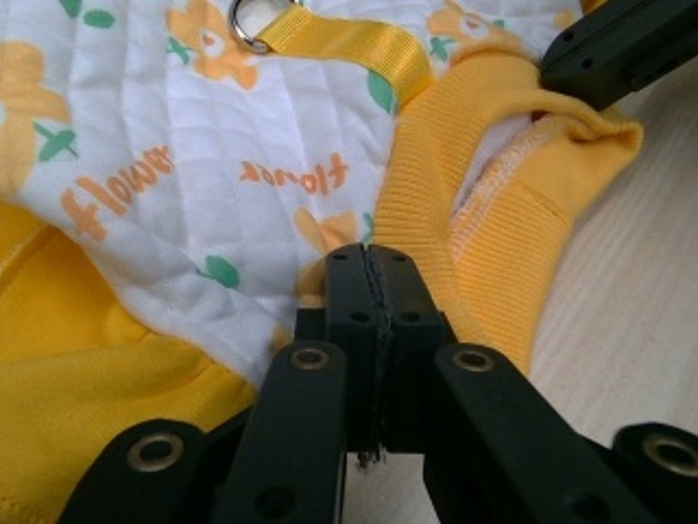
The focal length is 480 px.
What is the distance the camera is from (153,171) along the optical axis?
0.088 meters

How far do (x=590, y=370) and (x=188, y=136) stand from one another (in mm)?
113

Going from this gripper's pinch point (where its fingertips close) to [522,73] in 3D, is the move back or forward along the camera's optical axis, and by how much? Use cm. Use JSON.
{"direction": "forward", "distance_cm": 2.0}

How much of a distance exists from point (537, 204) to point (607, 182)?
4.8cm

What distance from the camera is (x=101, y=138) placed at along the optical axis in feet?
0.278

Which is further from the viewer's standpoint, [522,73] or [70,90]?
[522,73]

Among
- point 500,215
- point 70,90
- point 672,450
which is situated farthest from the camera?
point 500,215

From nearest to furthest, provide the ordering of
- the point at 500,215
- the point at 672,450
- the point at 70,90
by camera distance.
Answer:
the point at 672,450, the point at 70,90, the point at 500,215

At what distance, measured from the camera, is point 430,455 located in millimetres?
77

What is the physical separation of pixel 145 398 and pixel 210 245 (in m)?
0.030

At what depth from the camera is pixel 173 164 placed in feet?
0.300

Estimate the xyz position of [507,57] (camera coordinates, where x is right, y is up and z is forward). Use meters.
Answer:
(0.044, 0.057, 0.133)

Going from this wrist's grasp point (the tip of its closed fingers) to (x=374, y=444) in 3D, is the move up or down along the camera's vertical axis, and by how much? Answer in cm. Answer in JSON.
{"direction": "down", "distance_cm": 2.3}

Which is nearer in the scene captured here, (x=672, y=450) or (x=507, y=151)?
(x=672, y=450)

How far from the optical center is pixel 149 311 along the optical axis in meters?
0.086

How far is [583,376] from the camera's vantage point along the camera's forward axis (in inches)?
4.88

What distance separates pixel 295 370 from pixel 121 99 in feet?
0.216

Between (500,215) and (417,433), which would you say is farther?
(500,215)

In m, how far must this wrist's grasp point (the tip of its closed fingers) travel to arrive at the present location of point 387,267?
0.024

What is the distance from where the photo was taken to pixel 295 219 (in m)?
0.097

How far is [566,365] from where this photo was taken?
0.125m

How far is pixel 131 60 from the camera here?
0.320 ft

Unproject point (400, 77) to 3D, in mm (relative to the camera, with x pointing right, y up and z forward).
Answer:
(12, 43, 111)

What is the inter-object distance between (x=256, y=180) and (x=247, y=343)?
0.033 metres

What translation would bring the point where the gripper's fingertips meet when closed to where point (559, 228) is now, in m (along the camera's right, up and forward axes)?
(0.048, 0.016, 0.005)

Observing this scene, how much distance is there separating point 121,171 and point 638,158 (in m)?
0.167

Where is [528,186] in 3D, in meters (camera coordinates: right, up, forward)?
(0.045, 0.019, 0.120)
